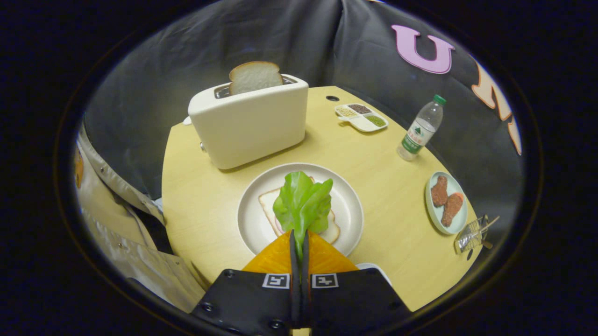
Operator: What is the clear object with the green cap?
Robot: A plastic bottle
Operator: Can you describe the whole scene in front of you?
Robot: Your gripper is holding a leafy green over a plate with bread on a light wooden table. Around it are a white toaster with a slice of bread sticking out, a small divided dish, a clear bottle with a green cap, and a plate of reddish-brown pieces that look like meat. Dark fabric hangs behind the table, with large colourful letters on it.
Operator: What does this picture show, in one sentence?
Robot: A gripper holds a green lettuce leaf over a slice of bread on a plate, on a wooden table with a toaster and other food items.
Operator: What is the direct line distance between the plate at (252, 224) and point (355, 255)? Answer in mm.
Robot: 185
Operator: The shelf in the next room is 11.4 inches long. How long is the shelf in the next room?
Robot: 11.4 inches
